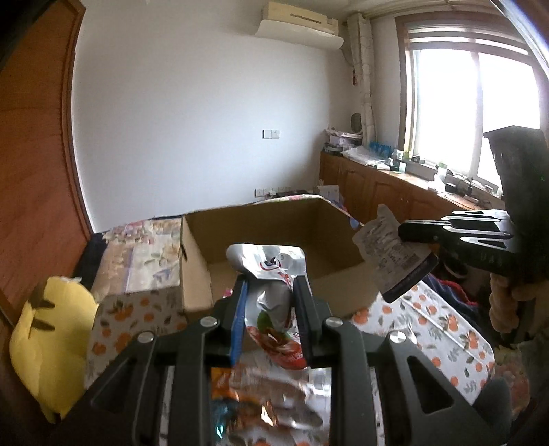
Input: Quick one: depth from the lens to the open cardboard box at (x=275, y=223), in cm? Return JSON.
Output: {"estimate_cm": 45.1}
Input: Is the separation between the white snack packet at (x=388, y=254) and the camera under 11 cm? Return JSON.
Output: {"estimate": false}
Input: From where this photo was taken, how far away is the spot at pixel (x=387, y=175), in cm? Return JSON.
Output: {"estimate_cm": 143.8}
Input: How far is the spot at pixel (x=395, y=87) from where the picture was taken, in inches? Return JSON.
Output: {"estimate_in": 55.6}
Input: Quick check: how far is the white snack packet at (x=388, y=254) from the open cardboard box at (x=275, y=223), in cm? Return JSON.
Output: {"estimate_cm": 28.9}
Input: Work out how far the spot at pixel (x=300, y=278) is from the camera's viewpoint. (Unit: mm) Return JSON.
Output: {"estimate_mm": 117}
